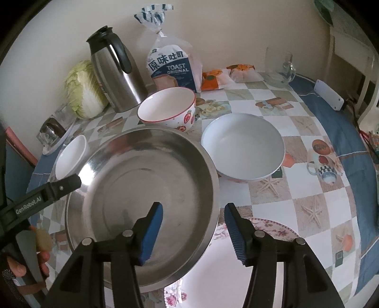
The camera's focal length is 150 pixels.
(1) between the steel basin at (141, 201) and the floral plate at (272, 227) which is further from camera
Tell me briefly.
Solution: The steel basin.
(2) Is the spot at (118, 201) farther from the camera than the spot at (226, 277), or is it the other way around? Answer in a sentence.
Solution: The spot at (118, 201) is further away.
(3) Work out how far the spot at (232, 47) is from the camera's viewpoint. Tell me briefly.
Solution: 345 mm.
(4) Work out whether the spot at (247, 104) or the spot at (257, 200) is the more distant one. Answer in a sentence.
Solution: It's the spot at (247, 104).
